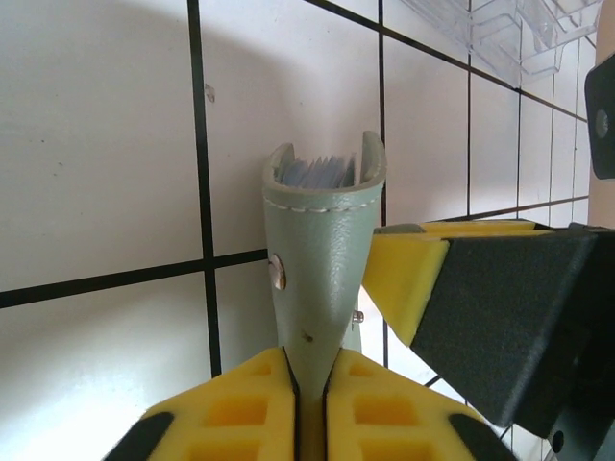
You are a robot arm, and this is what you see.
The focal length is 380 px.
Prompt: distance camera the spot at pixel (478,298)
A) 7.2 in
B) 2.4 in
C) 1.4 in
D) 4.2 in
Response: D)

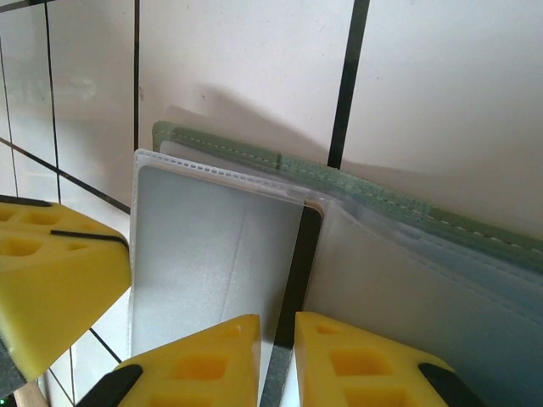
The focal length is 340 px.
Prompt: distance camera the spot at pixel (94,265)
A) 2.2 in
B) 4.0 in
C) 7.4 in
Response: B)

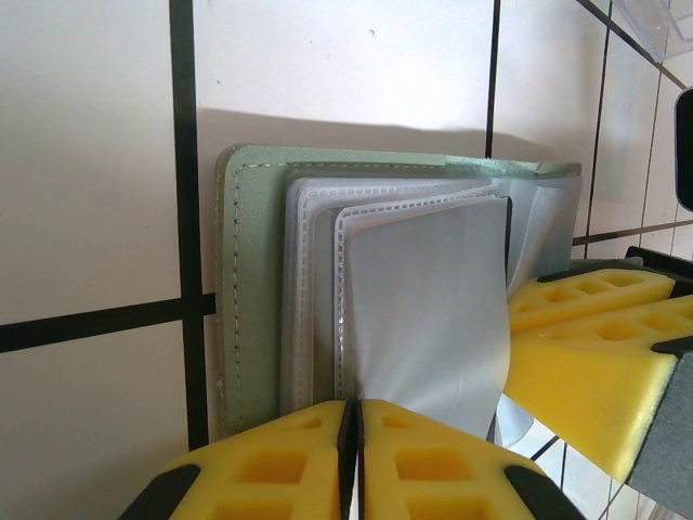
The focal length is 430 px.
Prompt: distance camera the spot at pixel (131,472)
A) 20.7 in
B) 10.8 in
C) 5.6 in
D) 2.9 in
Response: D)

